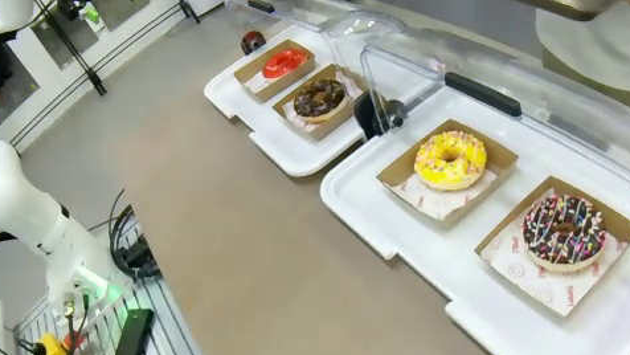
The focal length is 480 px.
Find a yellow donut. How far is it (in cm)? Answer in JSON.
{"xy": [451, 159], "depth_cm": 63.2}
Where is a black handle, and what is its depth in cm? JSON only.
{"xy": [481, 93], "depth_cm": 41.9}
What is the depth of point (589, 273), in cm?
49.2
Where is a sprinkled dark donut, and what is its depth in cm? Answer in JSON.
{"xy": [319, 97], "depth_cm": 77.5}
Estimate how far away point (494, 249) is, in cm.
53.2
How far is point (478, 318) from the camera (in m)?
0.485
